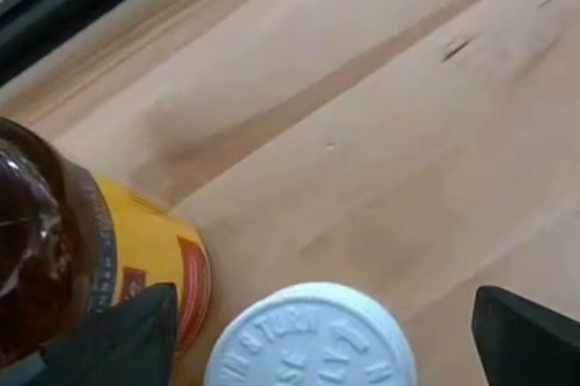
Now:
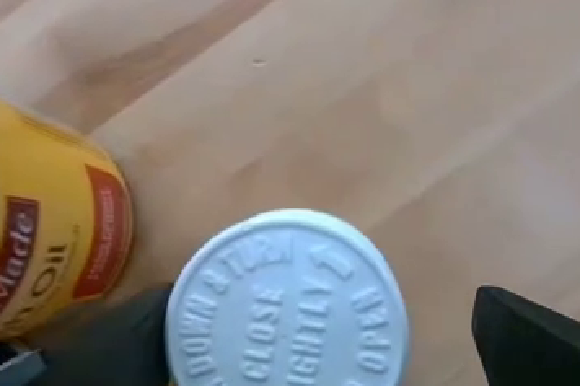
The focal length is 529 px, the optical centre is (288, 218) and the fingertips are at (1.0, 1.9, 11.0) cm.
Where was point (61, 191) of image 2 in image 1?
[161, 261]
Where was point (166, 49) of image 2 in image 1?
[249, 130]
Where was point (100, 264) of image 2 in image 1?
[183, 325]
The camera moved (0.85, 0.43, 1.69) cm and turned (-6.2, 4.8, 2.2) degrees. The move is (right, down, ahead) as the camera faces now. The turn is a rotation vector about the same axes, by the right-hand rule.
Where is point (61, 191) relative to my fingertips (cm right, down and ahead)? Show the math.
In image 1: (161, 261)
Lens distortion: small
Corrected for the turn = (161, 261) rotated by (6.2, -4.8, -2.2) degrees = (114, 210)
Disparity in x = 114 - 61 = 53 px
Pixels from centre = 114 - 288 = -174 px
Depth = (focal length * move right - pixels from centre * move ahead) / disparity = (529 * 0.85 - (-174) * 1.69) / 53 = (449.65 - (-294.06)) / 53 = 743.71 / 53 = 14.0 cm
Right of the camera = (x - centre x) * depth / focal length = (61 - 288) * 14.0 / 529 = -6.0 cm
Down from the camera = (y - centre y) * depth / focal length = (191 - 218) * 14.0 / 529 = -0.7 cm
From the fingertips = (right, down, depth) - fingertips = (-6.0, -0.7, 14.0) - (1.0, 1.9, 11.0) = (-7.0, -2.6, 3.0) cm
If I closed now, would that point be between the fingertips? no
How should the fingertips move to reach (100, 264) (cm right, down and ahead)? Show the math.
In image 1: (183, 325)
Lens distortion: small
Corrected for the turn = (183, 325) rotated by (6.2, -4.8, -2.2) degrees = (141, 273)
Disparity in x = 141 - 100 = 41 px
Pixels from centre = 141 - 288 = -147 px
Depth = (focal length * move right - pixels from centre * move ahead) / disparity = (529 * 0.85 - (-147) * 1.69) / 41 = (449.65 - (-248.43)) / 41 = 698.08 / 41 = 17.0 cm
Right of the camera = (x - centre x) * depth / focal length = (100 - 288) * 17.0 / 529 = -6.0 cm
Down from the camera = (y - centre y) * depth / focal length = (264 - 218) * 17.0 / 529 = 1.5 cm
From the fingertips = (right, down, depth) - fingertips = (-6.0, 1.5, 17.0) - (1.0, 1.9, 11.0) = (-7.0, -0.4, 6.0) cm
If I closed now, would that point be between the fingertips? no
